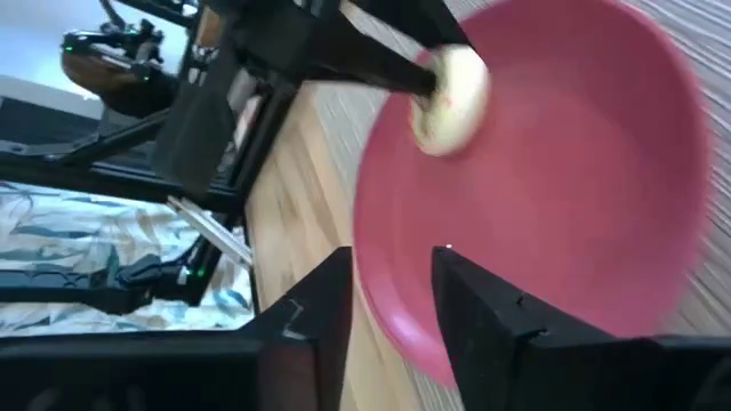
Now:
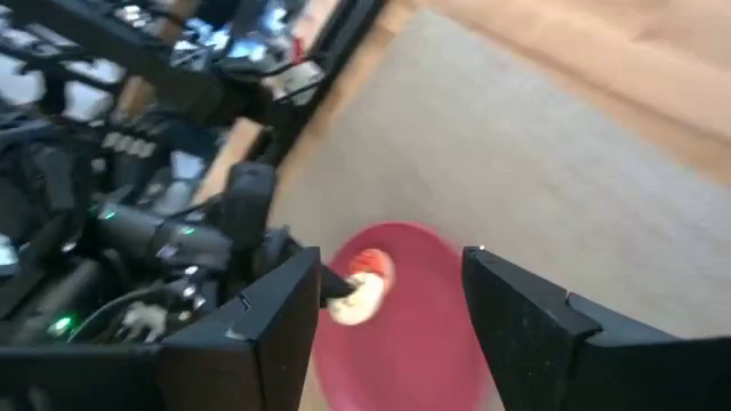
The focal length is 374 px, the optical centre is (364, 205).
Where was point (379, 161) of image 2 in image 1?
out of view
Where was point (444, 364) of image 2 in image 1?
[573, 243]
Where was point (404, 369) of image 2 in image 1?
[493, 259]
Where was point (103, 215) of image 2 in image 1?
moved
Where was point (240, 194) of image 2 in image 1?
moved
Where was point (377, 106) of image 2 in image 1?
out of view
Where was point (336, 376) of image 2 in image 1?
[384, 273]
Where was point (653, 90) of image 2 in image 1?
out of view
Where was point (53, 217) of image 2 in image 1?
moved
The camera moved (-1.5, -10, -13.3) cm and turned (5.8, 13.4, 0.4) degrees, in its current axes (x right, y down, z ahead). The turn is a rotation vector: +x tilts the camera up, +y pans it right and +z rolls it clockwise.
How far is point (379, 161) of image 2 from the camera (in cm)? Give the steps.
Match in image 1: out of view, so can't triangulate
Depth ≈ 41.9 cm
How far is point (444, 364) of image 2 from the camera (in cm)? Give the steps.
Match in image 1: (573, 243)
Lens distortion: small
Corrected for the turn = (573, 243) rotated by (-5.8, -13.4, -0.4) degrees = (472, 275)
Disparity in y = 275 − 364 = -89 px
Pixels from centre = 275 − 205 = 70 px
Depth = (focal length × move down − pixels from centre × move ahead) ÷ disparity = (374 × (-10) − 70 × (-13.3)) ÷ (-89) = (-3740 − (-931)) ÷ (-89) = -2809 ÷ (-89) = 31.6 cm
